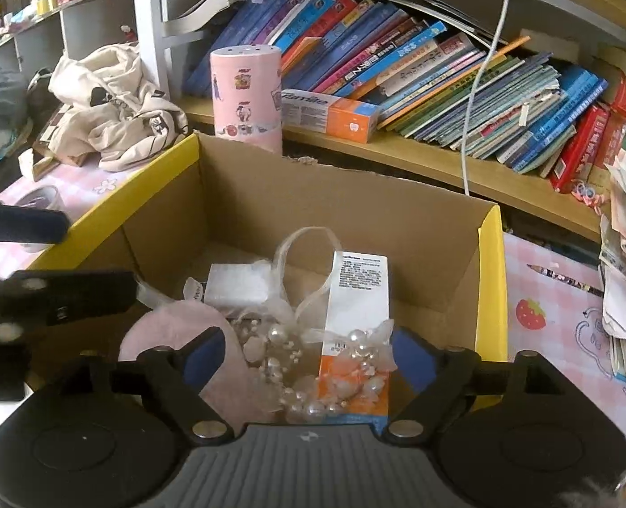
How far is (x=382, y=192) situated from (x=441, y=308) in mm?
115

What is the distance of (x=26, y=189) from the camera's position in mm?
400

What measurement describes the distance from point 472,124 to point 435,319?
27.8 centimetres

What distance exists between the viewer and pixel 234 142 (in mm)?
239

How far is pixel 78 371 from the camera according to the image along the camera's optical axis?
0.068 m

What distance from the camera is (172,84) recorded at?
18.80 inches

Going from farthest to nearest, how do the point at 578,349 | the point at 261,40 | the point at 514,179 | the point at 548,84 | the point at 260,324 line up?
the point at 261,40
the point at 514,179
the point at 548,84
the point at 578,349
the point at 260,324

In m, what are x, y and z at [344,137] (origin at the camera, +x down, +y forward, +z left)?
(-0.152, 0.419, -0.042)

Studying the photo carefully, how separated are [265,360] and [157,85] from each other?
0.473 m

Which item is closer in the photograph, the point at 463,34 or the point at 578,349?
the point at 578,349

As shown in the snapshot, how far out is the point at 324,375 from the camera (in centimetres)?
17.1

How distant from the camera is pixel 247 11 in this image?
0.403 meters

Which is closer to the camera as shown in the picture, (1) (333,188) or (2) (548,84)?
(1) (333,188)

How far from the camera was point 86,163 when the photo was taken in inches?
17.62

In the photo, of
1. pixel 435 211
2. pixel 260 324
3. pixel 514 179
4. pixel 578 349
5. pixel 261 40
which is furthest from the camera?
pixel 261 40

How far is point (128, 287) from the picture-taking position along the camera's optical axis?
0.355ft

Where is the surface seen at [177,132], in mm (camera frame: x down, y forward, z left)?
(-187, 459, 206)

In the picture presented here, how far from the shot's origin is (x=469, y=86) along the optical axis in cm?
35.6

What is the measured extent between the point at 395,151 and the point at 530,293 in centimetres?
24.0

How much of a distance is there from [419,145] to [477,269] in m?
0.281

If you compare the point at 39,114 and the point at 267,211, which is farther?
the point at 39,114

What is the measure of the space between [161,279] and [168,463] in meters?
0.237

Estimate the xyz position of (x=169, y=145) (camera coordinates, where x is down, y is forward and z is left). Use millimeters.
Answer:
(-165, 455, 217)
